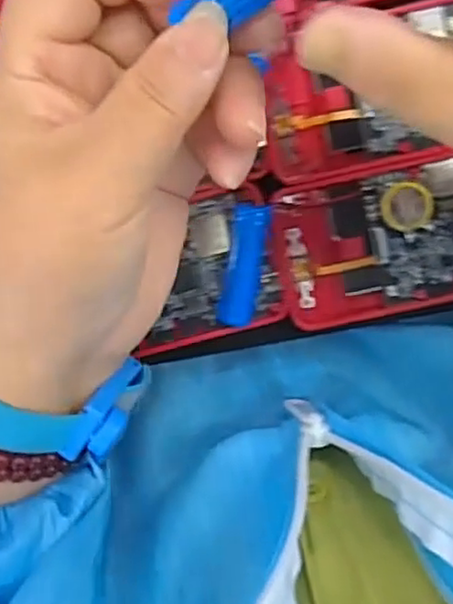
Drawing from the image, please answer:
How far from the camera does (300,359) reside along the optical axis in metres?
0.319

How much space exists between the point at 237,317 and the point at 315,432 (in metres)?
0.070

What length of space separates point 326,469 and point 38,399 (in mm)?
108

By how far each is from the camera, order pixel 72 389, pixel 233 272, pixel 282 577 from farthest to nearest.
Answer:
pixel 233 272, pixel 72 389, pixel 282 577

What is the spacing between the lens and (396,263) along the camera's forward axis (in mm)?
289

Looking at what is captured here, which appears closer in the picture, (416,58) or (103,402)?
(416,58)

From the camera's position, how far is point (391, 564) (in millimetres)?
208

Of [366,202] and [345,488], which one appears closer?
[345,488]

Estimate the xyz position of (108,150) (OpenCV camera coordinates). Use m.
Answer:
(-0.028, -0.036, 0.161)

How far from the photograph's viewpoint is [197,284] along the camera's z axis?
296 mm

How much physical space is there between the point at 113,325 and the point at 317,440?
3.33 inches

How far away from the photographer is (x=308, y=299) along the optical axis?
11.70 inches

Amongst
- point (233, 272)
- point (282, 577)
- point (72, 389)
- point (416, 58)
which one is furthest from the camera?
point (233, 272)

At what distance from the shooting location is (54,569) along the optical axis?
0.683 ft

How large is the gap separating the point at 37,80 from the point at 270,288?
0.152 metres

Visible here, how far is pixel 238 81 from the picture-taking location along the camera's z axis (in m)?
0.182

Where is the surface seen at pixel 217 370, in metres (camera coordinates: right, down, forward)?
(-0.004, 0.033, 0.326)

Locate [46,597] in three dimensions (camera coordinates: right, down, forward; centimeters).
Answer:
(-5.4, 8.8, 20.0)

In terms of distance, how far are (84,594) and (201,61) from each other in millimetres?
153

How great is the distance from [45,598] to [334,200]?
18.8 centimetres

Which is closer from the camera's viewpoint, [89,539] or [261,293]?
[89,539]

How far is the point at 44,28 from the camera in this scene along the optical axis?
16.9 cm

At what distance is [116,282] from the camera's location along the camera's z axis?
0.183 m
